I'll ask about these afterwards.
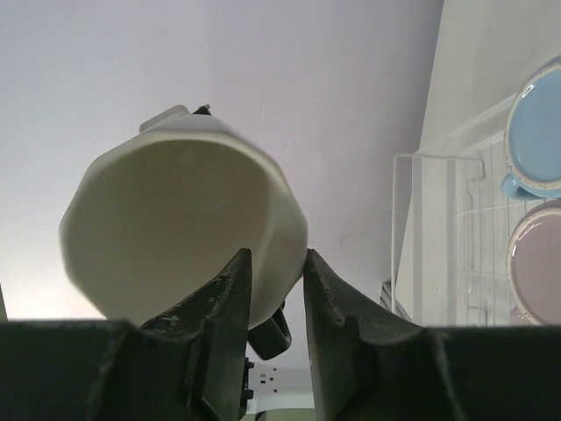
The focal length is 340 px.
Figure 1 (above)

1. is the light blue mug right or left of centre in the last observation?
Right
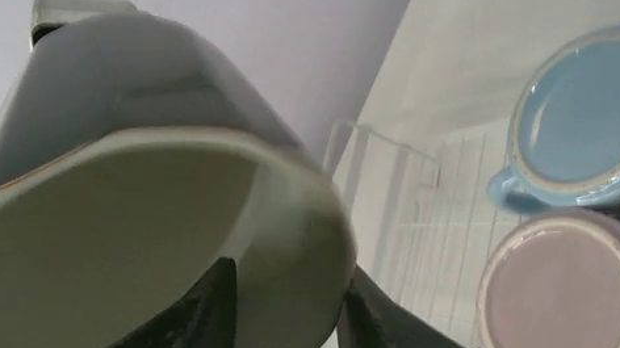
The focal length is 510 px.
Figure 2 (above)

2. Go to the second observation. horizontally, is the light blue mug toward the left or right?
Right
